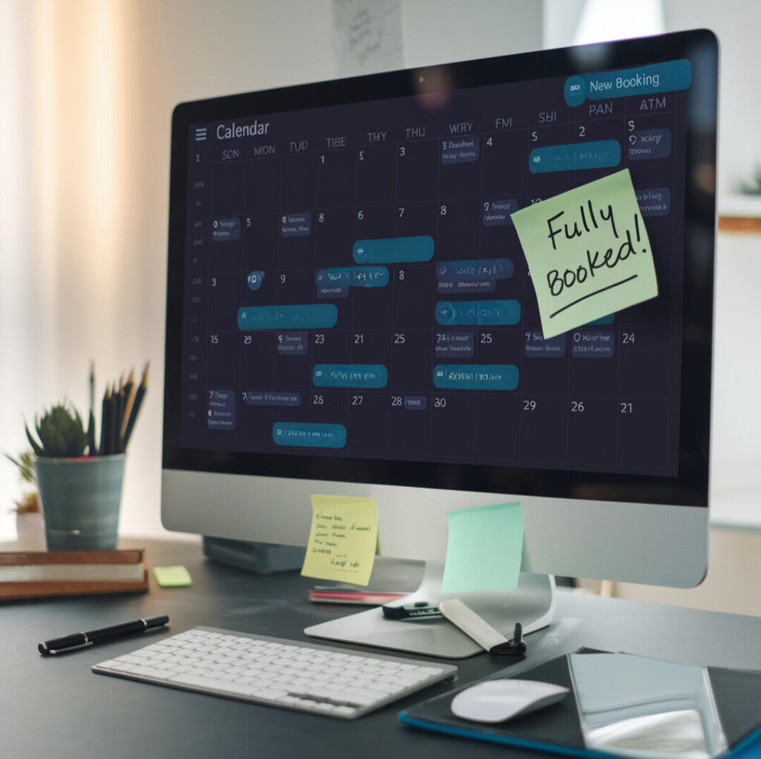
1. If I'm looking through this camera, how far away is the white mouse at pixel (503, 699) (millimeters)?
907 mm
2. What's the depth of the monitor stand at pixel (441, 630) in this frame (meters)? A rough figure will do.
1.14 m
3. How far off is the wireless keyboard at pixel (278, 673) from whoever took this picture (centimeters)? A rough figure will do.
100 cm
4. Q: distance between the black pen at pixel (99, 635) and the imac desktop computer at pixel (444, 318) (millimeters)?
413 mm
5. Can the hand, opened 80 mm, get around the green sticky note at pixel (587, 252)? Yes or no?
no
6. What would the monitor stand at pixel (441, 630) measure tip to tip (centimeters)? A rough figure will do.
23 cm
